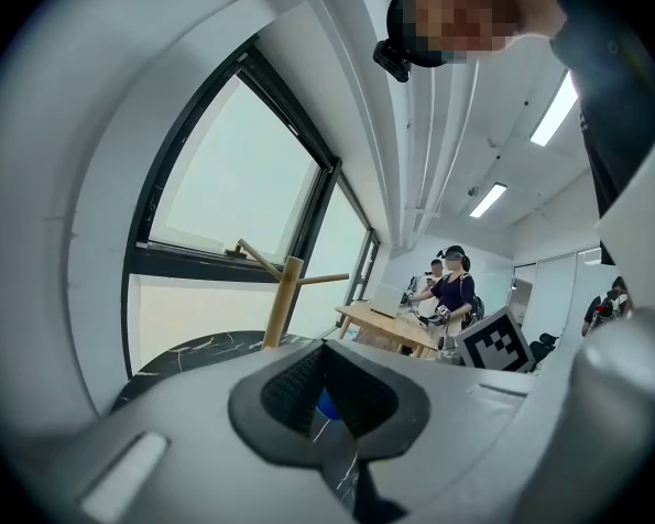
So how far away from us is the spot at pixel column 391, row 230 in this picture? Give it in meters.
2.62
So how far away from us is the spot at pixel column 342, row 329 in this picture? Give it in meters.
1.28
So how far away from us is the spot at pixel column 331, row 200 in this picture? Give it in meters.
1.37
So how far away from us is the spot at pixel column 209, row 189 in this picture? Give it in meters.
0.54
